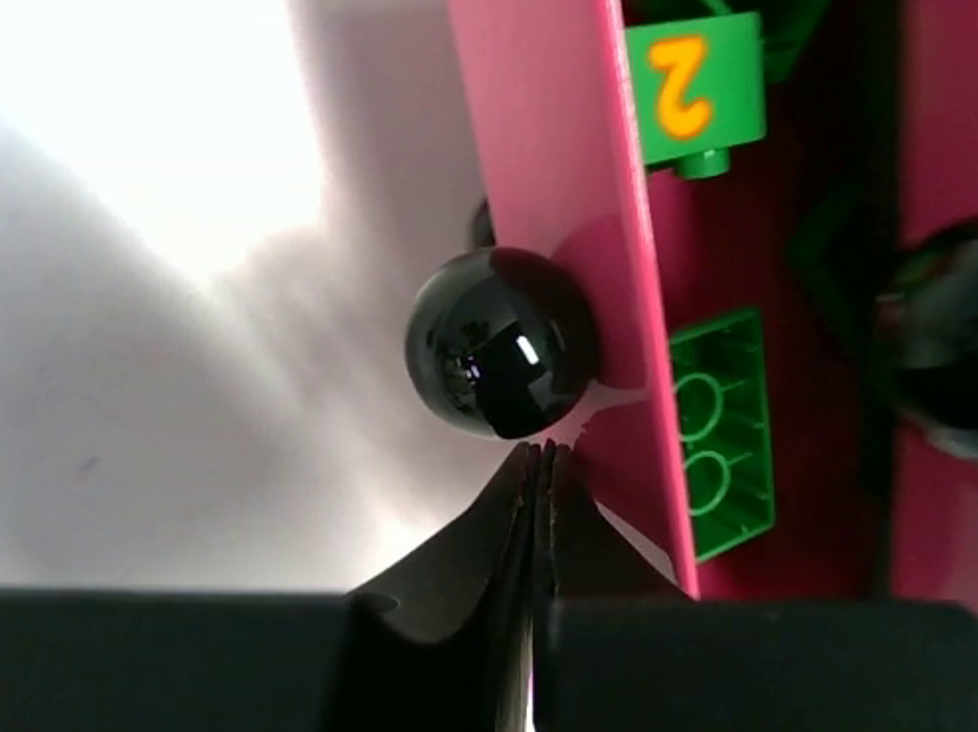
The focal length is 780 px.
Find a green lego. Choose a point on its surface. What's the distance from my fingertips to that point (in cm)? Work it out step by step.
Where the fingertips would meet: at (541, 460), depth: about 14.9 cm
Green lego: at (699, 66), depth: about 11.5 cm
Ahead = object depth - fingertip depth = 11.5 - 14.9 = -3.4 cm
Right of the fingertips: about 2.5 cm
Down from the fingertips: about -6.2 cm
Distance = sqrt(ahead^2 + right^2 + down^2) = sqrt((-3.4)^2 + 2.5^2 + (-6.2)^2) = 7.5 cm
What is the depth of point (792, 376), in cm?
16.9
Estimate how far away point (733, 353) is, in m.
0.151
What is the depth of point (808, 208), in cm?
15.8
